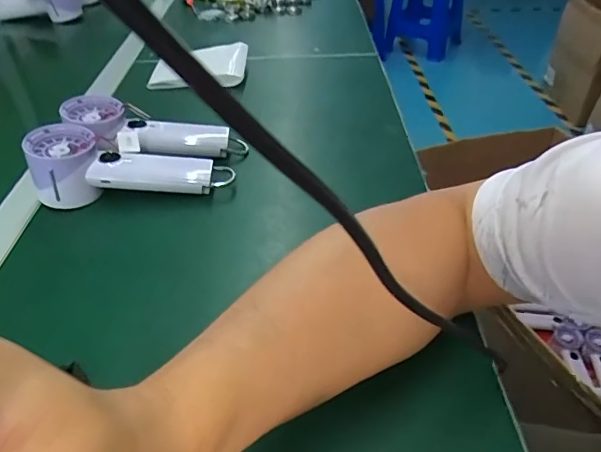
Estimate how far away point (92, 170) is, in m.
0.442
